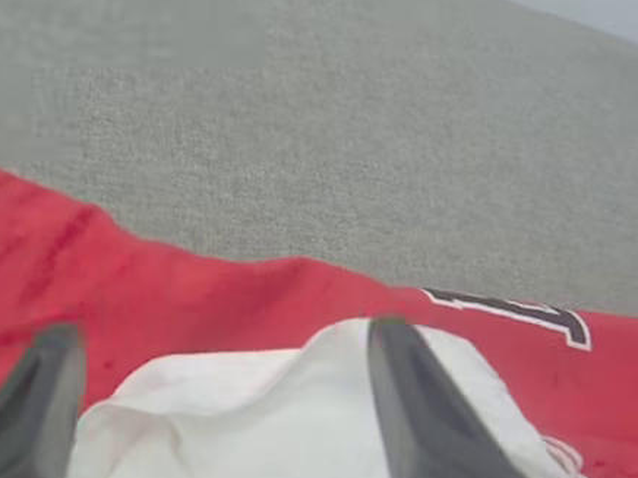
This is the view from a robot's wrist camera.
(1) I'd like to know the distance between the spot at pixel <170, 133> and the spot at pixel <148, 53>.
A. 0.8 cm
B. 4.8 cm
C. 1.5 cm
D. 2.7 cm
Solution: B
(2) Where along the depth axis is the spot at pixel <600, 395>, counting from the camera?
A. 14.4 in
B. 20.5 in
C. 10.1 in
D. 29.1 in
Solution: C
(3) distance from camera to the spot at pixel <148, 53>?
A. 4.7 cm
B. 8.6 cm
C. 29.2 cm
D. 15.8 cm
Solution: C
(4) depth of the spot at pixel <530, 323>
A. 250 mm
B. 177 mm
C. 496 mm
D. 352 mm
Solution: A
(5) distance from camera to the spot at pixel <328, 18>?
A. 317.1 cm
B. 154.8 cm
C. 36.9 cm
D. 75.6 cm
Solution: C
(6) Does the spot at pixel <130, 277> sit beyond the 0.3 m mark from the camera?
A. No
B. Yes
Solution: A
